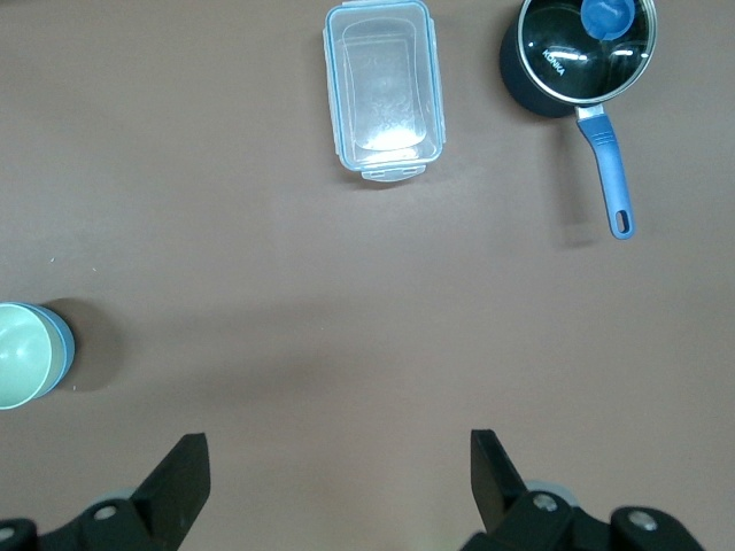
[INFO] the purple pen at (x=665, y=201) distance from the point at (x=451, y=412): not in frame
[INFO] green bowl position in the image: (x=17, y=356)
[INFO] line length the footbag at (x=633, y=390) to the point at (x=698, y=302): footbag not found
